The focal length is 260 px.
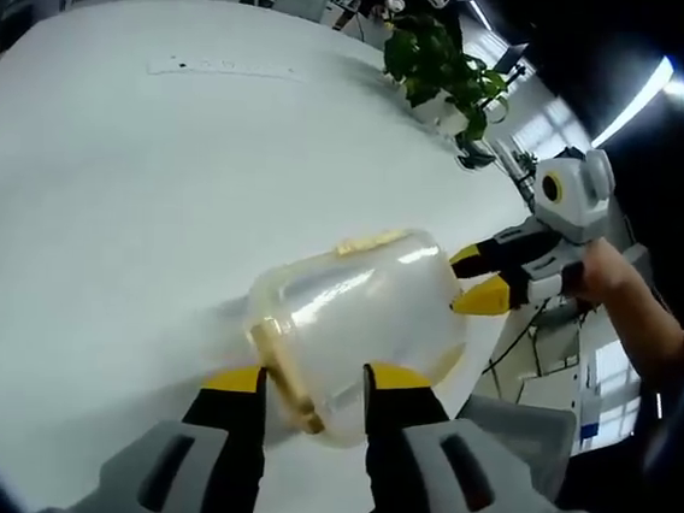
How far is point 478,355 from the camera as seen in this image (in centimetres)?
33.1

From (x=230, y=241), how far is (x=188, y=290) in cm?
5.4

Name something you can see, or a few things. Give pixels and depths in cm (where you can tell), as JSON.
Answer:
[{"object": "white table", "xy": [130, 174], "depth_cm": 15.4}, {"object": "potted green plant", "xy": [437, 72], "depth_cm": 45.4}, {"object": "clear plastic container", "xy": [353, 323]}]

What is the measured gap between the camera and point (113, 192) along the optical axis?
0.140 metres

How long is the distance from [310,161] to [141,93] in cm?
23.5

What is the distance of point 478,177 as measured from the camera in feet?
2.352

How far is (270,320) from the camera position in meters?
0.117

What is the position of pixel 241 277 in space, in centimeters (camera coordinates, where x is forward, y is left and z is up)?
(18.4, 7.6, -1.6)

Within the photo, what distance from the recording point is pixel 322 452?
0.513 ft

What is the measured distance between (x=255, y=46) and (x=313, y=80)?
0.149 m

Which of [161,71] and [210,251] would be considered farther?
[161,71]

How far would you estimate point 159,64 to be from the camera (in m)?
0.209

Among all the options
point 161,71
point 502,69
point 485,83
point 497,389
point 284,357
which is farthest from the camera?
point 497,389

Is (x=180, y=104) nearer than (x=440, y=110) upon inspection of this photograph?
Yes

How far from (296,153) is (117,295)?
237 millimetres

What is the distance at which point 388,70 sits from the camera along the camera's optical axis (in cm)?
58.5

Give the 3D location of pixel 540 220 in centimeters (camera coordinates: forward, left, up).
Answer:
(20.9, -21.2, 3.5)

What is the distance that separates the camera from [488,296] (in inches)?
6.88
